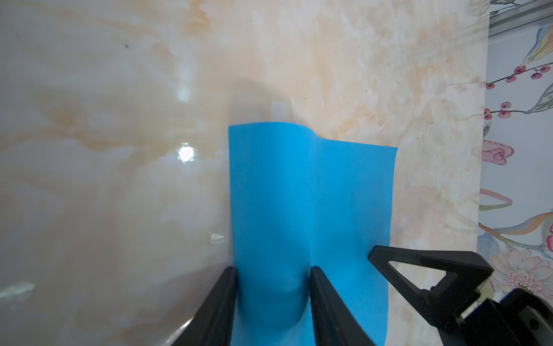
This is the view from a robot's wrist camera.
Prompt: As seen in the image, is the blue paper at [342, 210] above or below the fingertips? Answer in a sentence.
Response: In the image, the blue paper at [342, 210] is above the fingertips.

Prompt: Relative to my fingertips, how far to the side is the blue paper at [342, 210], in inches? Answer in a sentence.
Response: The off-center distance of the blue paper at [342, 210] from the gripper centerline is 2.0in to the right.

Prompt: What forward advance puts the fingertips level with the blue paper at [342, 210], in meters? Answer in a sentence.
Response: The approach-axis offset between the TCP and the blue paper at [342, 210] is 0.052m.

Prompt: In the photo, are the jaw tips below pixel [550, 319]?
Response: No.

